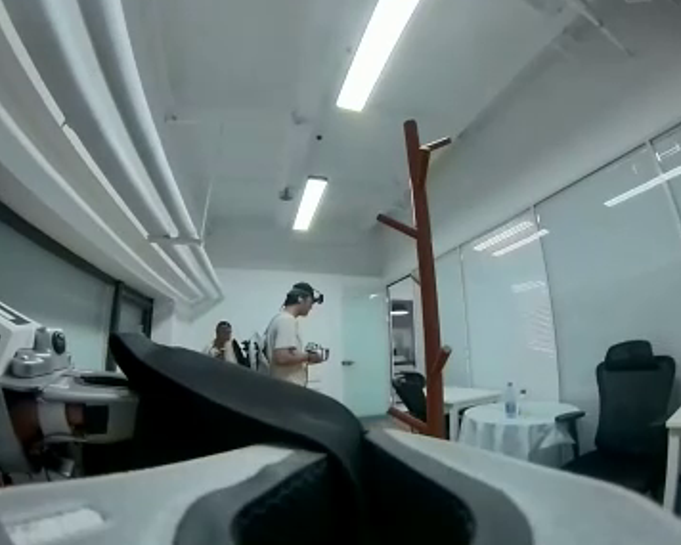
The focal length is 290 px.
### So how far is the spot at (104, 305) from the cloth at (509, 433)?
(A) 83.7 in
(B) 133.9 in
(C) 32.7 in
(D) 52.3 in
(B)

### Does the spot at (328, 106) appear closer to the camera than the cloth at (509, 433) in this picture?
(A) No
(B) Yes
(A)

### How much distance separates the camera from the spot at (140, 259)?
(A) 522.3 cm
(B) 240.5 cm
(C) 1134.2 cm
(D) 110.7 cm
(B)

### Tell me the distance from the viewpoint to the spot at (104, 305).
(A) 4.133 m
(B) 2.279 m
(B)

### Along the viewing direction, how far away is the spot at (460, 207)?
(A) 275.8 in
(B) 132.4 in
(B)

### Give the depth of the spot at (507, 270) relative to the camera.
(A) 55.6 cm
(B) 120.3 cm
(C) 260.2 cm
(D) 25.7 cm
(C)

